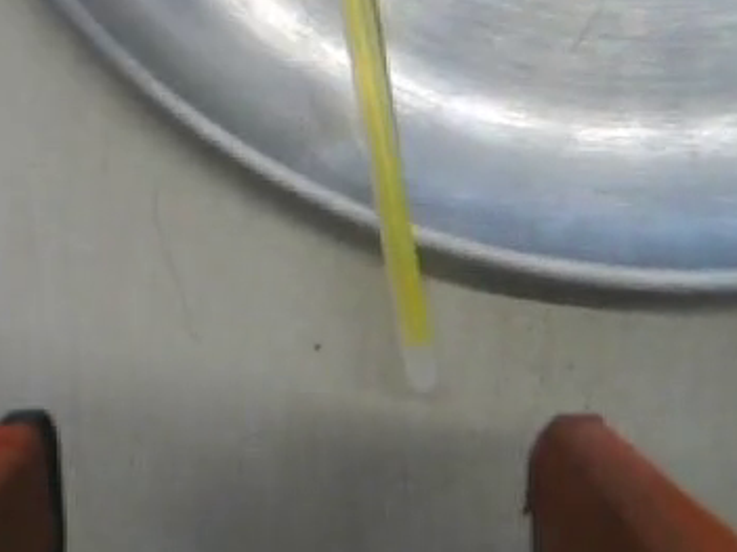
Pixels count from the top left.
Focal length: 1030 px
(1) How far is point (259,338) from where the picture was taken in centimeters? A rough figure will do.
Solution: 18 cm
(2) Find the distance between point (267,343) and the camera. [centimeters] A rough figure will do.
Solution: 18 cm
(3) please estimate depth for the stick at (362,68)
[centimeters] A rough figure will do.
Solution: 17 cm
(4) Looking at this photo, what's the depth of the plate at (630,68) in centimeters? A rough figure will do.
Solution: 16 cm
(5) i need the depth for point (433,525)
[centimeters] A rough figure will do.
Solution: 18 cm
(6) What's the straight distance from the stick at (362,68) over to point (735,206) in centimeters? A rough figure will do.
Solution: 6 cm
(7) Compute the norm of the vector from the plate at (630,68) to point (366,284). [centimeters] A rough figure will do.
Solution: 6 cm
